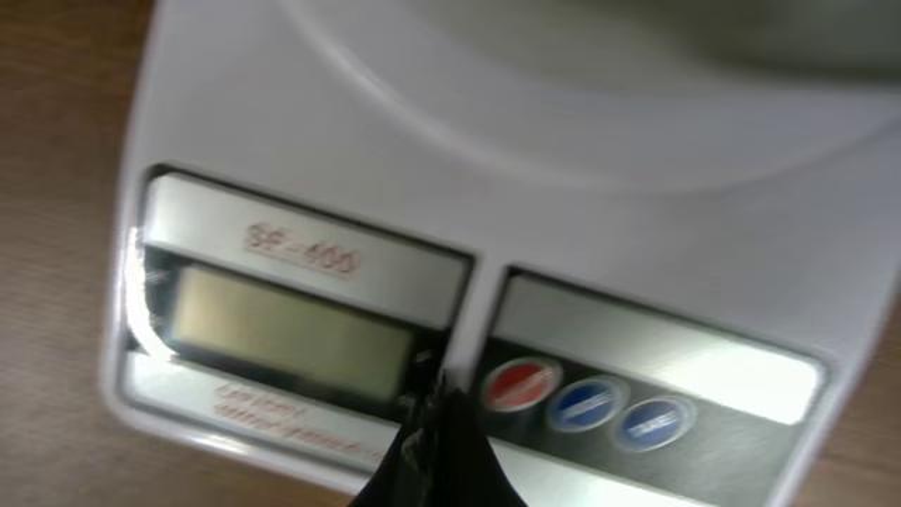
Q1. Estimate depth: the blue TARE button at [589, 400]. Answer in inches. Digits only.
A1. 3.7

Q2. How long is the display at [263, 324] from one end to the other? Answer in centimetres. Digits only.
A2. 5.1

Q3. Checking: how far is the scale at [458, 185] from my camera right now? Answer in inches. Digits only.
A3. 3.5

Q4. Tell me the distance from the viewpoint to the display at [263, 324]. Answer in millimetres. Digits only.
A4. 97

